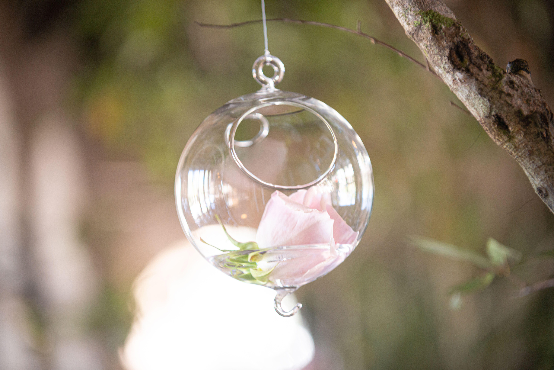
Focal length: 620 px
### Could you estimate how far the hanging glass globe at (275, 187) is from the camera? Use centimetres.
30.8

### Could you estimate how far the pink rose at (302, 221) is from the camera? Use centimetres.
29.1

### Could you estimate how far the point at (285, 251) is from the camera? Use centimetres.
29.3

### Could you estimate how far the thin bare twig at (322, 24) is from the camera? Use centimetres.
34.3

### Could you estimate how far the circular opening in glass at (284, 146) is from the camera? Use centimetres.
33.8

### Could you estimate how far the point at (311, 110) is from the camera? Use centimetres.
32.6

